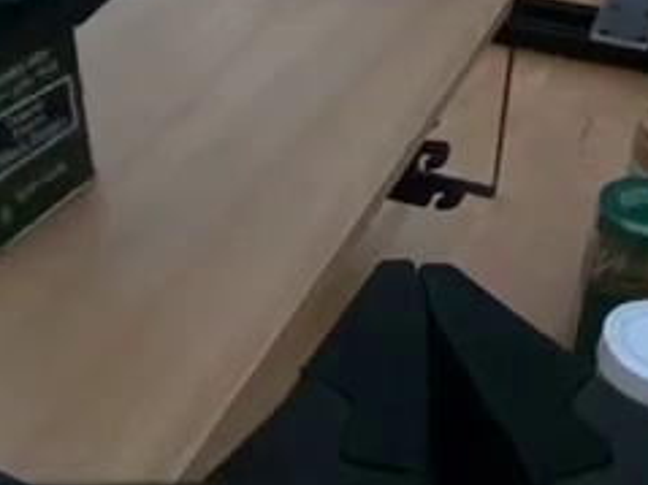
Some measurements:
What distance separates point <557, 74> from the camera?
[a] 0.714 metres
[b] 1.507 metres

a

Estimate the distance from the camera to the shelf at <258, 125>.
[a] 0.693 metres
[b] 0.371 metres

b

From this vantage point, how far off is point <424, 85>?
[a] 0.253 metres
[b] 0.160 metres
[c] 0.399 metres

c

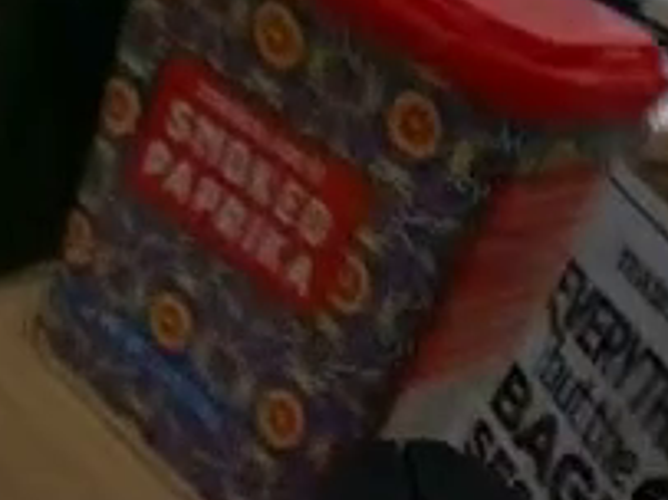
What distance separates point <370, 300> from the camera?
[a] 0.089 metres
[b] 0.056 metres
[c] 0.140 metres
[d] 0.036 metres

c

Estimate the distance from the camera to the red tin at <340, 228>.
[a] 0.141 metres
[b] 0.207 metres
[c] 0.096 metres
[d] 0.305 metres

a

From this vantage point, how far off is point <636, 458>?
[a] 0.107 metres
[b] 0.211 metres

a

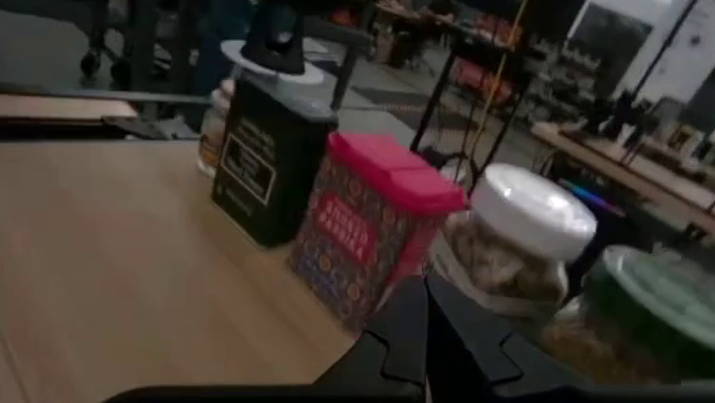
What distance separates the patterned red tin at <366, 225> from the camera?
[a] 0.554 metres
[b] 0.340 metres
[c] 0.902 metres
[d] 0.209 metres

d

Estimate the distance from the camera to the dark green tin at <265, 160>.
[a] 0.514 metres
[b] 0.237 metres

b

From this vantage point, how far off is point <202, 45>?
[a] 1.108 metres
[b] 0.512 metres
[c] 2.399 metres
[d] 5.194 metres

c

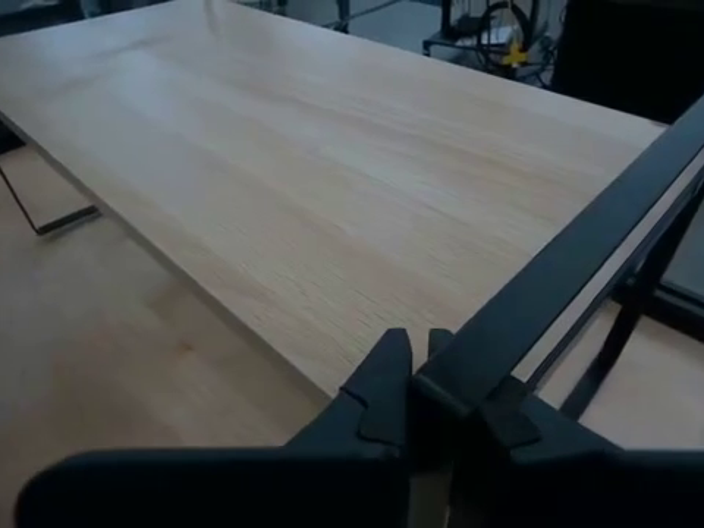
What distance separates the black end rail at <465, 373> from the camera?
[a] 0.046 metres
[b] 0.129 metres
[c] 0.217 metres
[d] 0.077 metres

d

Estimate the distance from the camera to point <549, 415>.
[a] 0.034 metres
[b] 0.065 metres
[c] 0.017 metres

b

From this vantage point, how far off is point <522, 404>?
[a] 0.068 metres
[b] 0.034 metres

a

